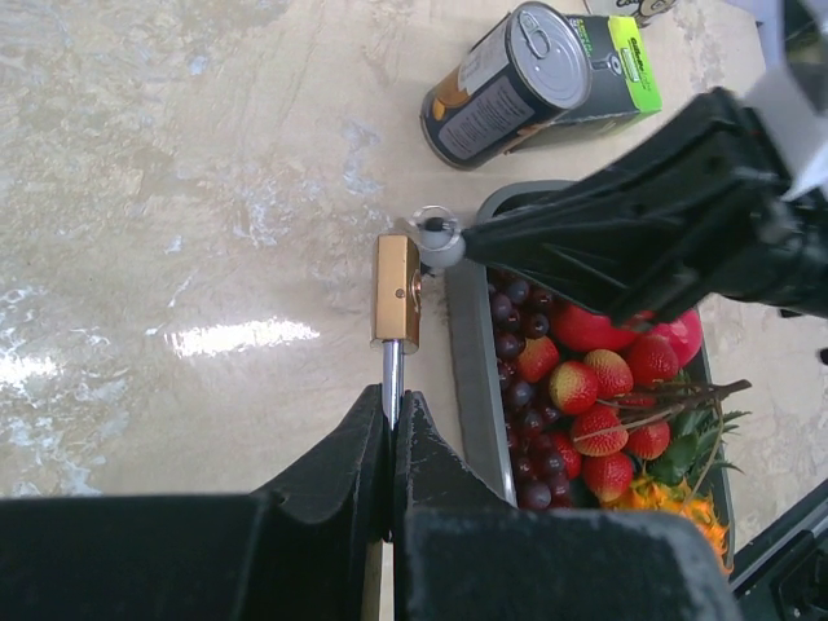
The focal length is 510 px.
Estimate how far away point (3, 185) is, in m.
0.253
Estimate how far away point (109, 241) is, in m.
0.274
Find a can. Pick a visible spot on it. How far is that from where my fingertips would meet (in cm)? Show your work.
Where the fingertips would meet: at (394, 398), depth ≈ 14.8 cm
Can: at (524, 74), depth ≈ 31.4 cm
Ahead = object depth − fingertip depth = 31.4 − 14.8 = 16.6 cm
Right of the fingertips ≈ 7.2 cm
Down from the fingertips ≈ -17.5 cm
Total distance = √(ahead² + right² + down²) = √(16.6² + 7.2² + (-17.5)²) = 25.2 cm
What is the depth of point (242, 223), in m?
0.315
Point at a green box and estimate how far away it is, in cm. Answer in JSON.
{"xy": [625, 96], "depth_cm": 46.9}
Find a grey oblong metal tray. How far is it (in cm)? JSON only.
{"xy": [467, 287], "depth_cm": 34.4}
